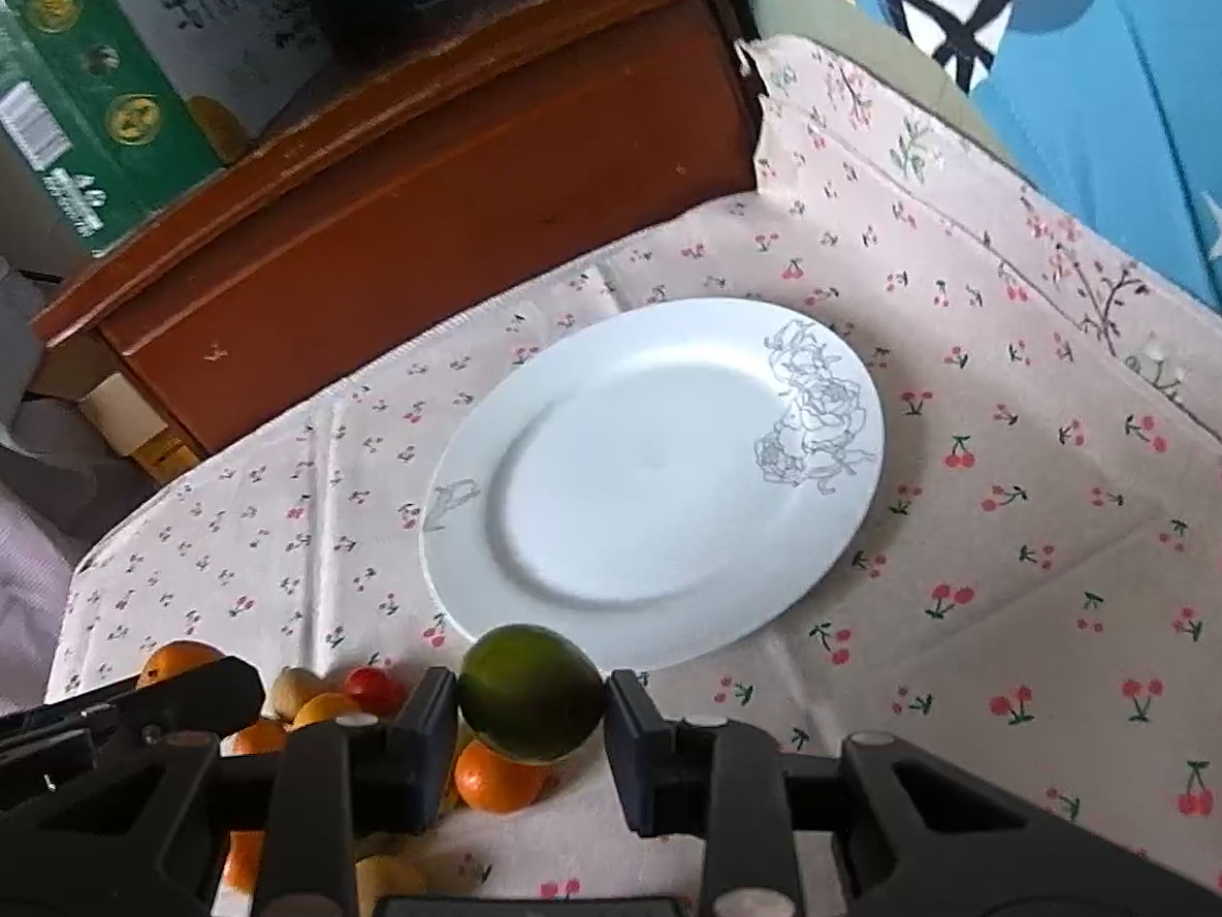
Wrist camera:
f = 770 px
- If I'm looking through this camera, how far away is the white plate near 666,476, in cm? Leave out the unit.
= 31.8
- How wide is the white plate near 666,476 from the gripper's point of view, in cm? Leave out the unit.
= 20.0
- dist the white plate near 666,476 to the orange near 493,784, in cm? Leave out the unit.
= 14.6
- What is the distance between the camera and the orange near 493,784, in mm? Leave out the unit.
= 240
